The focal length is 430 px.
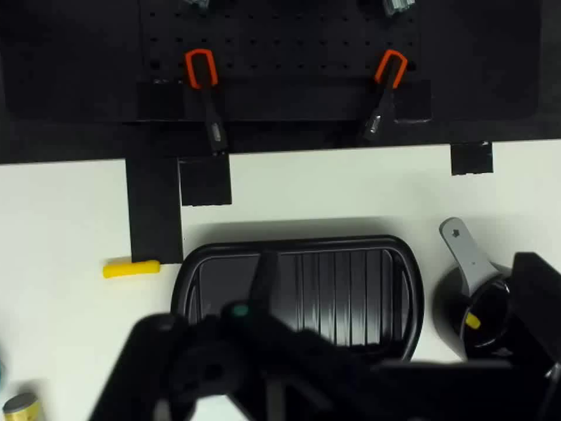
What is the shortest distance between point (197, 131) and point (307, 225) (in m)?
0.169

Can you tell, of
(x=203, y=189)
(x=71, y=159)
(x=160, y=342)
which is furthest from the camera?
(x=71, y=159)

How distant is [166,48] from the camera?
463mm

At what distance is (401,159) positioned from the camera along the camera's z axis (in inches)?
18.01

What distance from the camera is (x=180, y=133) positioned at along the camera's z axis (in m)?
0.501

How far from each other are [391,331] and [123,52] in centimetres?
42.3

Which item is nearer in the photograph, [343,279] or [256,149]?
[343,279]

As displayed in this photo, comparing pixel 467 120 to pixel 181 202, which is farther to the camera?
pixel 467 120

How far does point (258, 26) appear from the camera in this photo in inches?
18.27

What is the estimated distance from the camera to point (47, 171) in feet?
1.448

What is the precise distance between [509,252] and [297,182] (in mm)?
262

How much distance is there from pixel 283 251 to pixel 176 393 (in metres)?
0.333

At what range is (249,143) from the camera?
0.498 meters

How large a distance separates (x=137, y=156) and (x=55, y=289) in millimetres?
159

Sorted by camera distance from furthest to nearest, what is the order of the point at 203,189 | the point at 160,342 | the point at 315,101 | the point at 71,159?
the point at 71,159 > the point at 315,101 > the point at 203,189 > the point at 160,342

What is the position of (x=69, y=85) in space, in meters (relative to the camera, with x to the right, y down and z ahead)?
(-0.222, -0.132, 0.471)

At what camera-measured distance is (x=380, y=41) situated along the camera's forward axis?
47.3 centimetres

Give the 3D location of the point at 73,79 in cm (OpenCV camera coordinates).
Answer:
(-21.8, -13.8, 47.0)

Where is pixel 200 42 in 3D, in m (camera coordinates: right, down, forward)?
(-0.084, -0.178, 0.462)

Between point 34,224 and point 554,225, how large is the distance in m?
0.569

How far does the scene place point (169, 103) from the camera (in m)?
0.481

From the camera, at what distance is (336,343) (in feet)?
1.561
